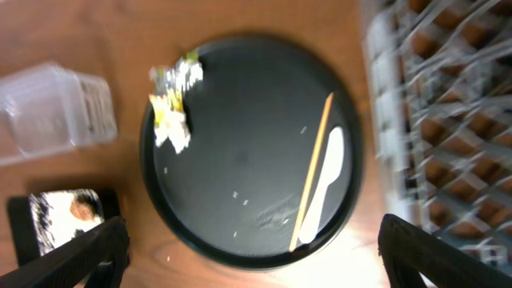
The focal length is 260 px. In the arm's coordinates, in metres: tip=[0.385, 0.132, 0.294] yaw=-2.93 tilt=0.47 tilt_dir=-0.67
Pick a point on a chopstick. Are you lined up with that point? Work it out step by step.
Chopstick: at (318, 141)
Going straight down, the gripper lands at: (317, 152)
Offset right in the image ≈ 0.002 m
Offset up in the image ≈ 0.017 m
Image right, in the arm's axes = (cos(yaw), sin(yaw)) = (cos(-2.93), sin(-2.93)) = (-0.978, -0.210)
Image up, in the arm's axes = (-sin(yaw), cos(yaw)) = (0.210, -0.978)
Move = offset right · image right + offset up · image up = 0.002 · (-0.978, -0.210) + 0.017 · (0.210, -0.978) = (0.002, -0.017) m
Target = tip + move = (0.385, 0.132) + (0.002, -0.017) = (0.387, 0.115) m
Length of the move = √(0.002² + (-0.017)²) = 0.017 m
Lined up (within 0.02 m)? 0.017 < 0.02, so yes
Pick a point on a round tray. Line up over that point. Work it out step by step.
Round tray: at (225, 187)
Going straight down, the gripper lands at: (317, 152)
Offset right in the image ≈ -0.147 m
Offset up in the image ≈ -0.064 m
Image right, in the arm's axes = (cos(yaw), sin(yaw)) = (cos(-2.93), sin(-2.93)) = (-0.978, -0.210)
Image up, in the arm's axes = (-sin(yaw), cos(yaw)) = (0.210, -0.978)
Move = offset right · image right + offset up · image up = -0.147 · (-0.978, -0.210) + (-0.064) · (0.210, -0.978) = (0.130, 0.093) m
Target = tip + move = (0.385, 0.132) + (0.130, 0.093) = (0.515, 0.225) m
Length of the move = √(0.130² + 0.093²) = 0.160 m
Lined up before moving (within 0.02 m)? 0.160 ≥ 0.02, so no
